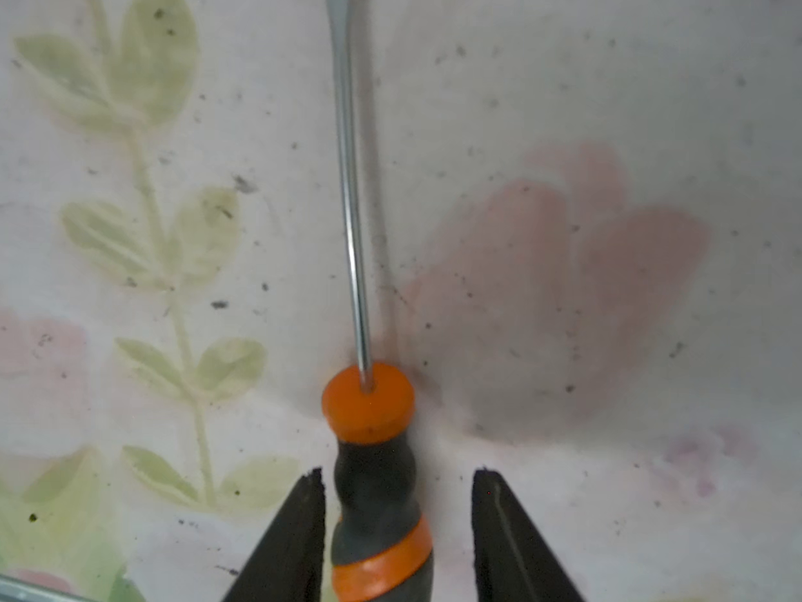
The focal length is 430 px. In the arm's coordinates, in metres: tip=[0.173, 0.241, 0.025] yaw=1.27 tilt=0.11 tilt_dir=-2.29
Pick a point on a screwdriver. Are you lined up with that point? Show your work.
Screwdriver: pixel (366, 402)
Spot straight below the gripper: (396, 498)
Gap right in the picture ≈ -0.007 m
Gap up in the picture ≈ 0.022 m
Picture right, in the arm's axes = (cos(yaw), sin(yaw)) = (cos(1.27), sin(1.27)) = (0.296, 0.955)
Picture up, in the arm's axes = (-sin(yaw), cos(yaw)) = (-0.955, 0.296)
Move = gap right * picture right + gap up * picture up = -0.007 * (0.296, 0.955) + 0.022 * (-0.955, 0.296) = (-0.023, 0.000) m
Target = tip + move = (0.173, 0.241) + (-0.023, 0.000) = (0.150, 0.241) m
Distance to move = sqrt((-0.023)^2 + 0.000^2) = 0.023 m
Lined up (within 0.02 m)? 0.023 >= 0.02, so no
